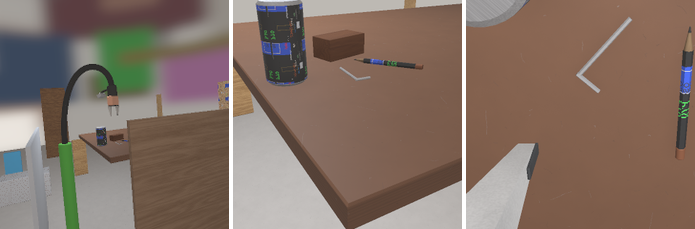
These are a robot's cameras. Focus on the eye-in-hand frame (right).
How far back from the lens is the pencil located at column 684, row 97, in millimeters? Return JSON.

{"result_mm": 335}

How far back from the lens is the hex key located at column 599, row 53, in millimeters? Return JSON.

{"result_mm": 329}

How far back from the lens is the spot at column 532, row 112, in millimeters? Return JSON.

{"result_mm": 365}

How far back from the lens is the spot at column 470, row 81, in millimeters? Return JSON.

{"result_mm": 356}

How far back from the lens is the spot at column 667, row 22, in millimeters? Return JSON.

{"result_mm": 315}

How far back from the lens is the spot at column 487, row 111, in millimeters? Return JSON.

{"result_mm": 369}

